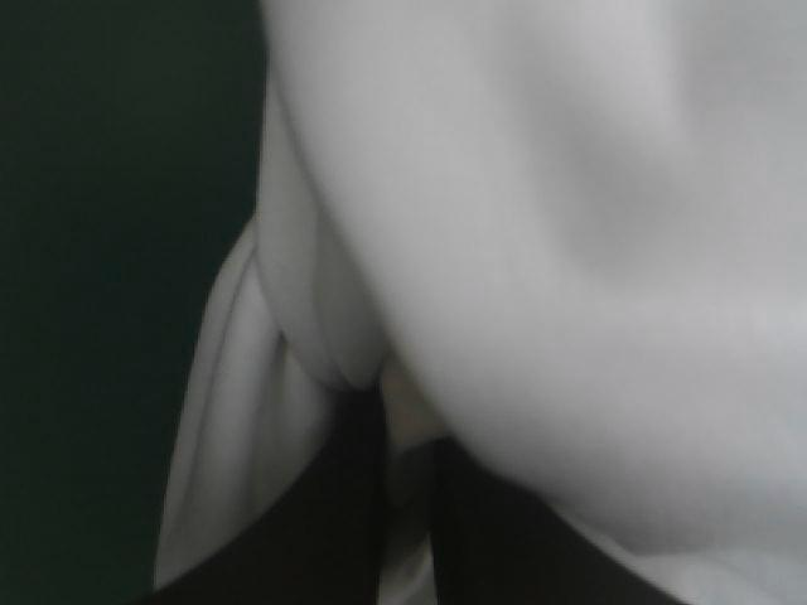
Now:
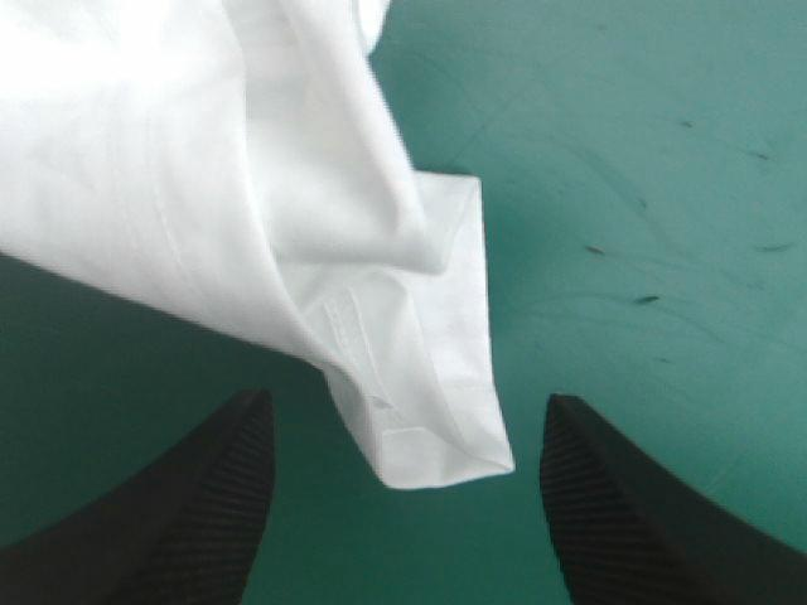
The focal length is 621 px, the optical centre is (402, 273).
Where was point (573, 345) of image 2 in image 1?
out of view
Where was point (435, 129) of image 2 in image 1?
out of view
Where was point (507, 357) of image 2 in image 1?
out of view
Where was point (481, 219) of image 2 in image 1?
out of view
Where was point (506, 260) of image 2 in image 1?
out of view
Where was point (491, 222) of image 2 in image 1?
out of view
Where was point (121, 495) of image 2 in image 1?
on the gripper
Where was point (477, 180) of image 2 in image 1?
out of view
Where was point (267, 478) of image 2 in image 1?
on the gripper
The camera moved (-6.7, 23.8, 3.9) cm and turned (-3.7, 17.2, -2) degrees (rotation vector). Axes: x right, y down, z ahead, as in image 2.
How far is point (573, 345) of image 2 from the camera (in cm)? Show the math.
In image 1: out of view, so can't triangulate
Estimated depth ≈ 16.0 cm
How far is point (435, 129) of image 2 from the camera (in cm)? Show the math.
In image 1: out of view, so can't triangulate
Estimated depth ≈ 14.2 cm
